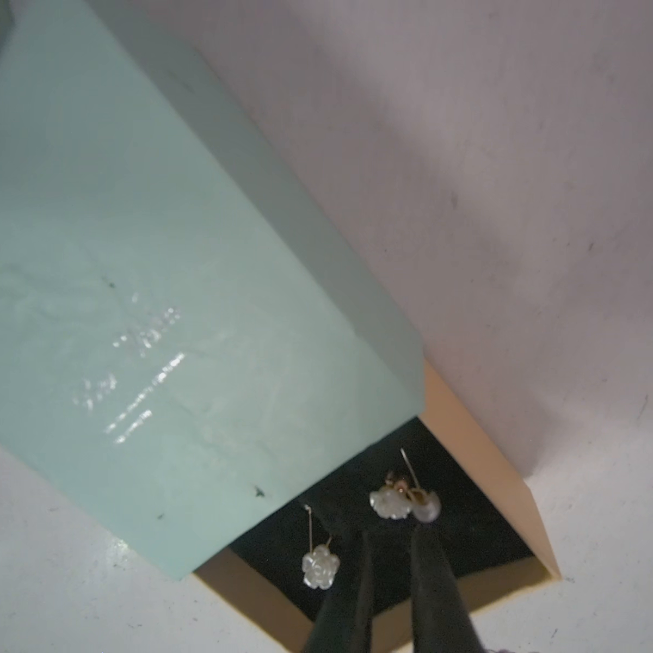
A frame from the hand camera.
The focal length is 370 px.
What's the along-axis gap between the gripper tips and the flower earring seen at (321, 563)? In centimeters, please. About 1.3 cm
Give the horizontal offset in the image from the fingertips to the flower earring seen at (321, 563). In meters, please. Left 0.015 m
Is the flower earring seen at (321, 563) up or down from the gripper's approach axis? Down
